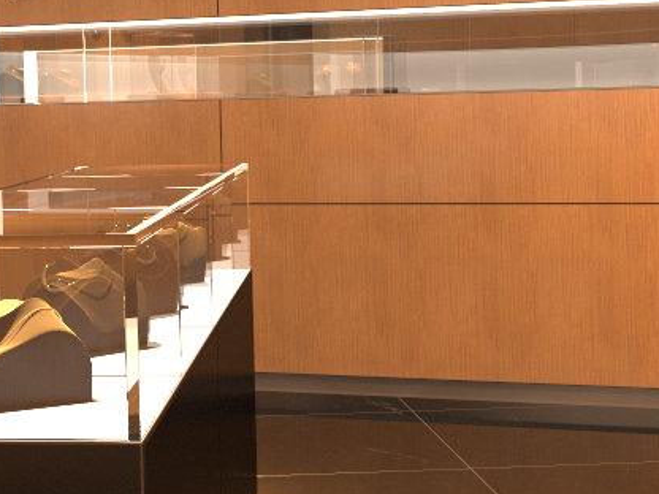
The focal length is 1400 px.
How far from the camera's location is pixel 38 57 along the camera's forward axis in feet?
23.1

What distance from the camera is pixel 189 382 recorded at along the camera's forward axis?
3.15m

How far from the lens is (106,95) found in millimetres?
6980

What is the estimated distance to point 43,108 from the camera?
278 inches

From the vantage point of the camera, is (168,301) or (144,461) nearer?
(144,461)

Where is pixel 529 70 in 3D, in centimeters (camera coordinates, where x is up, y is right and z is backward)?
(81, 91, -654)

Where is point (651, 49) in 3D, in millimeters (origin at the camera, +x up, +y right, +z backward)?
(881, 1418, -6432)

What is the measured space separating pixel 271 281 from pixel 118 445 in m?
4.41

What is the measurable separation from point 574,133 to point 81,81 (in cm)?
241

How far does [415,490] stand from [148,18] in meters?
2.83

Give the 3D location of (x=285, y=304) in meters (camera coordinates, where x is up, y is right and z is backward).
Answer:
(-0.28, -0.22, -6.90)

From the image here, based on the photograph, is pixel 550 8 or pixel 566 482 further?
pixel 550 8

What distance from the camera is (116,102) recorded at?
6972mm

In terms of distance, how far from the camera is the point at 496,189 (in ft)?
21.8

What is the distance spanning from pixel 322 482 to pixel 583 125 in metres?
2.16

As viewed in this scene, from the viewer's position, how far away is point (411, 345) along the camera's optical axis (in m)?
6.80

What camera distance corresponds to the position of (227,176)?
4.18 m

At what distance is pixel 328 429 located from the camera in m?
6.22

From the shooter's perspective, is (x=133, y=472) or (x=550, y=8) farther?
(x=550, y=8)

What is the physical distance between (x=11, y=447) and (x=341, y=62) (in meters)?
4.44

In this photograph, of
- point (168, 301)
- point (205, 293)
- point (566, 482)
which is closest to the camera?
point (168, 301)

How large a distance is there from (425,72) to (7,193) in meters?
3.40

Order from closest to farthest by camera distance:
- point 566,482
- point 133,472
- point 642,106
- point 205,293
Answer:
point 133,472
point 205,293
point 566,482
point 642,106
